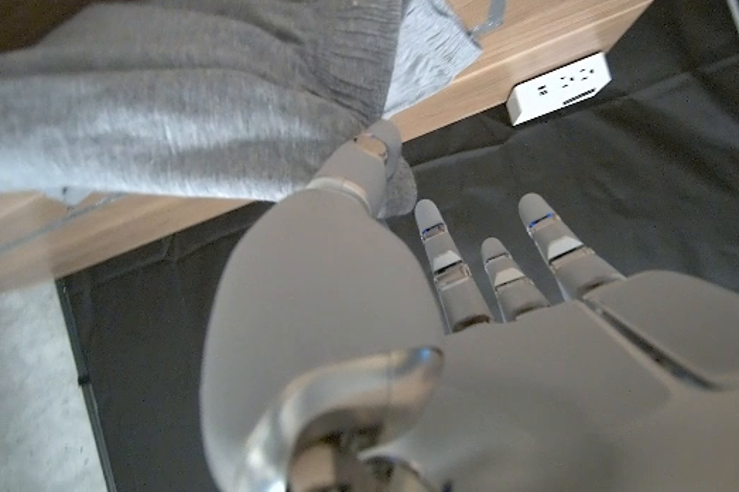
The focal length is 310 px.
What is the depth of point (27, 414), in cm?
79.0
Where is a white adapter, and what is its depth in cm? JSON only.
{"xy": [563, 86], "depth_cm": 52.0}
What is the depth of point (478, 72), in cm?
45.4
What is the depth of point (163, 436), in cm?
78.9
